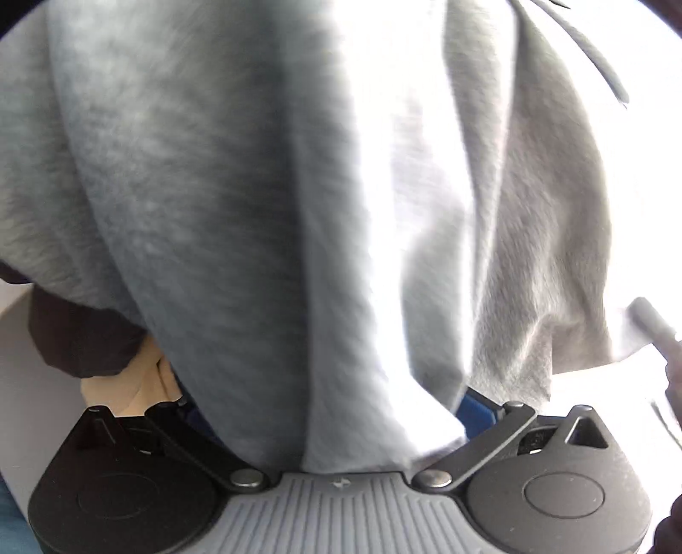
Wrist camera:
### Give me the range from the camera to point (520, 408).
I'd estimate 8.5 cm.

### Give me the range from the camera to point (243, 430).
I'd estimate 7.1 cm.

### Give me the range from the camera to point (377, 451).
I'd estimate 6.5 cm.

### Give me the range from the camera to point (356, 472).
I'd estimate 6.5 cm.

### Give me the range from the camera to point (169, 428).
I'd estimate 7.5 cm.

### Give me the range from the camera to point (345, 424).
I'd estimate 6.4 cm.

